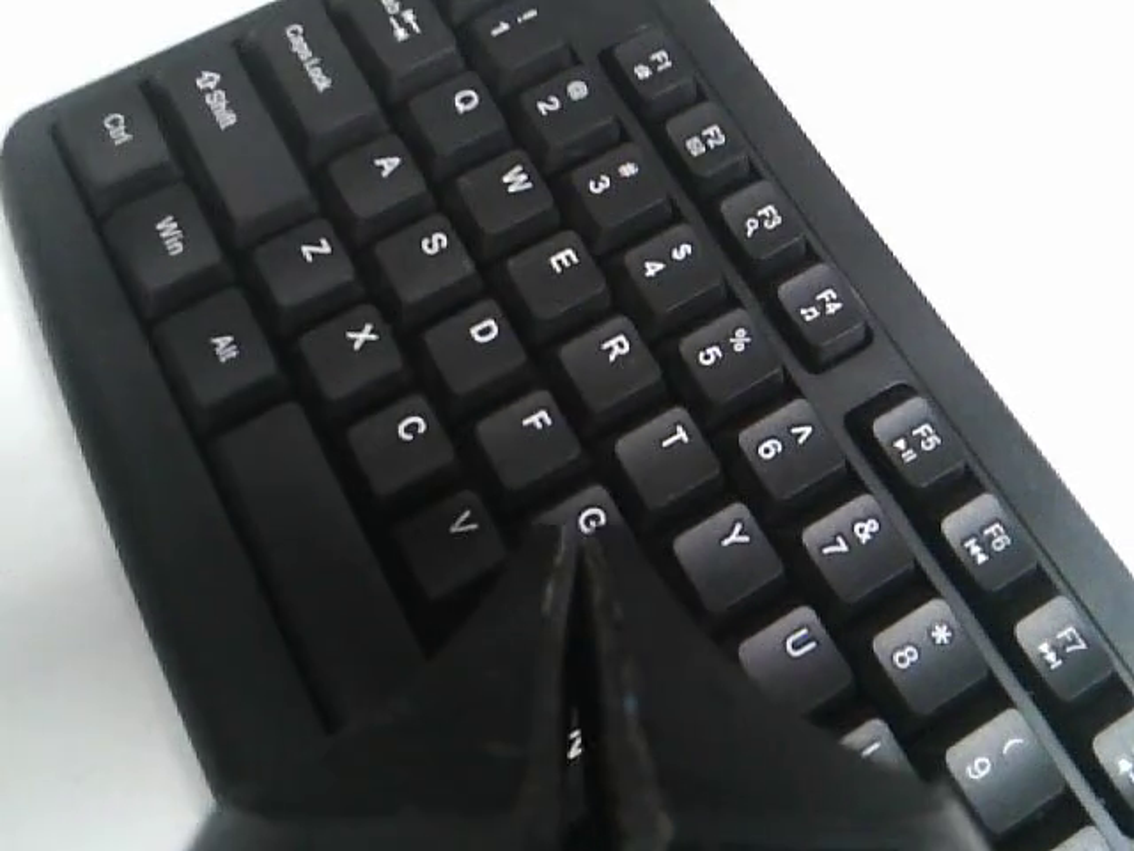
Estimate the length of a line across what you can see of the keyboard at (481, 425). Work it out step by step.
Actual size ≈ 16.2 cm
Edges: (77, 425), (1017, 425)
Size in pixels = 1017 − 77 = 940 px
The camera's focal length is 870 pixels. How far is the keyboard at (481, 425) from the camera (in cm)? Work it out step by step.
Depth = focal length × actual size / size in pixels = 870 × 16.2 / 940 = 15.0 cm
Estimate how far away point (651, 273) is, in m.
0.155
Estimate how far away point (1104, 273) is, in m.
0.185
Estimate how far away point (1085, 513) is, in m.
0.147
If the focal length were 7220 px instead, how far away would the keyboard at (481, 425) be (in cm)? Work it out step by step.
Depth = focal length × actual size / size in pixels = 7220 × 16.2 / 940 = 124.4 cm
